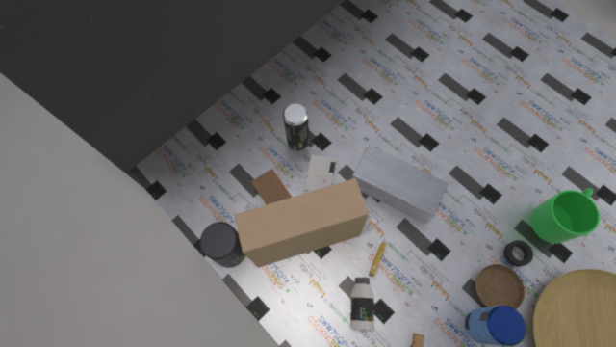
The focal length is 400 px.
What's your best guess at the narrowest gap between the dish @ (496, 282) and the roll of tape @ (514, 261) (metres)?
0.013m

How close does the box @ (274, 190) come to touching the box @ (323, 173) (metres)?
0.025m

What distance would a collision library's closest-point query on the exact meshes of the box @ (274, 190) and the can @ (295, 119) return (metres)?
0.068m

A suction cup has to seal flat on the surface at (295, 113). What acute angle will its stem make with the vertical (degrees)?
0 degrees

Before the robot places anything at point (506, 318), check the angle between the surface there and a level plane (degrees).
0 degrees

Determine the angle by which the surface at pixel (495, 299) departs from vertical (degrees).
90 degrees

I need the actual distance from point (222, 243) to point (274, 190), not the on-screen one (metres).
0.186m

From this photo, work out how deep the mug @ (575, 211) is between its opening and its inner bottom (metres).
0.083m

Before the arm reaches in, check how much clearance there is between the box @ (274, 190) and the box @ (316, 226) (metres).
0.037m

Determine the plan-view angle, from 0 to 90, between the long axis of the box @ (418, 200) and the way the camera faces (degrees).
56 degrees

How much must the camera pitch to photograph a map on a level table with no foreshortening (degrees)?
22 degrees

